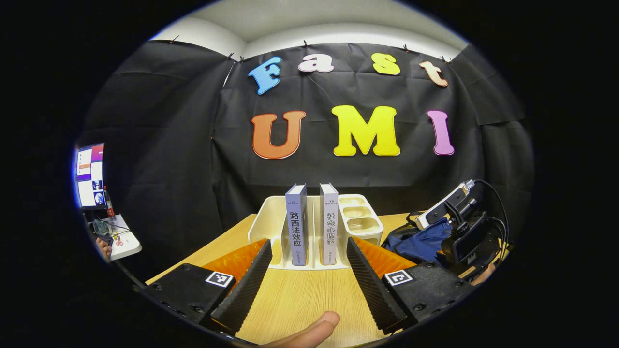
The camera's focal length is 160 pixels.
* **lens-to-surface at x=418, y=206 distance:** 694 mm
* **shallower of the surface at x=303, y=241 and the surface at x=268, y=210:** The surface at x=303, y=241
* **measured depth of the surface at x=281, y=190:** 761 mm
